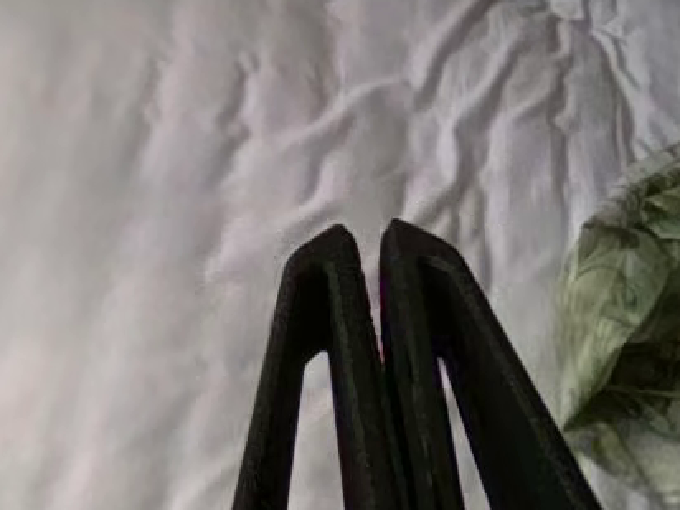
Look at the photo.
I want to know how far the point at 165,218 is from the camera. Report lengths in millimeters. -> 713
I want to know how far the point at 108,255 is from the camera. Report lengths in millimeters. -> 686
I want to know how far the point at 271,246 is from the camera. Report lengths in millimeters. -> 722
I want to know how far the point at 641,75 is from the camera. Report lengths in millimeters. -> 899
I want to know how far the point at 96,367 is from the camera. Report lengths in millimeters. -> 639
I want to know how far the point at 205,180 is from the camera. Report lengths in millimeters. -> 738
